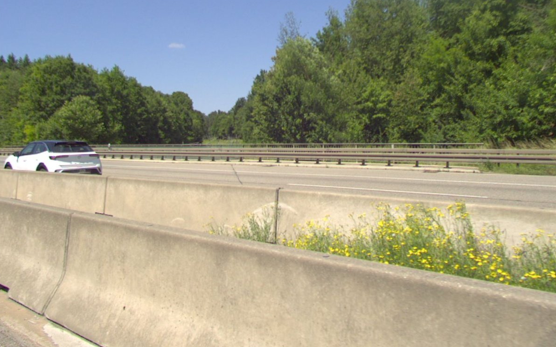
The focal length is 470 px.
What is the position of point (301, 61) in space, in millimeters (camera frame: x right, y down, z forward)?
(1702, -7981, 33761)

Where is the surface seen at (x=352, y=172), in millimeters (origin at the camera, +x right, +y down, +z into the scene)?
(3250, -91, 20749)

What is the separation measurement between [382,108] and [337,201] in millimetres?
26955

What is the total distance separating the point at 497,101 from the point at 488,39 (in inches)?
285

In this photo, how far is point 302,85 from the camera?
111ft

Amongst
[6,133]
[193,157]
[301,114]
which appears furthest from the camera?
[6,133]

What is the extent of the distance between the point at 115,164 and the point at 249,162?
16.7m

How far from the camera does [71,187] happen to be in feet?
26.2

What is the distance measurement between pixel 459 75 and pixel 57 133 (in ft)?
128

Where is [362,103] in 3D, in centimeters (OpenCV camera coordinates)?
(695, -564, 3855)

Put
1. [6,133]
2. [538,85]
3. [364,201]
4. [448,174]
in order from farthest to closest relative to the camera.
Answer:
[6,133], [538,85], [448,174], [364,201]

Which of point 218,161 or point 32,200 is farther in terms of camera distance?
point 218,161

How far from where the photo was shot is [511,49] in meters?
30.0

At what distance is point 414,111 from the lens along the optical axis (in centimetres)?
3637

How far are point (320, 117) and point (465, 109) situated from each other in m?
9.90

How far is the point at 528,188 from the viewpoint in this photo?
12.8m

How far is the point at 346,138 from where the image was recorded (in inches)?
1282

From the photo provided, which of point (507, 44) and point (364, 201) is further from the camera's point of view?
point (507, 44)

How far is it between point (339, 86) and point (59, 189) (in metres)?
28.6

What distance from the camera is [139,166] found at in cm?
1260

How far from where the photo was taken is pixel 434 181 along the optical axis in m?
15.2

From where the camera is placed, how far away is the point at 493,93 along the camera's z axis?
28.1 m

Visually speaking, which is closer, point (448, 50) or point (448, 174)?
point (448, 174)
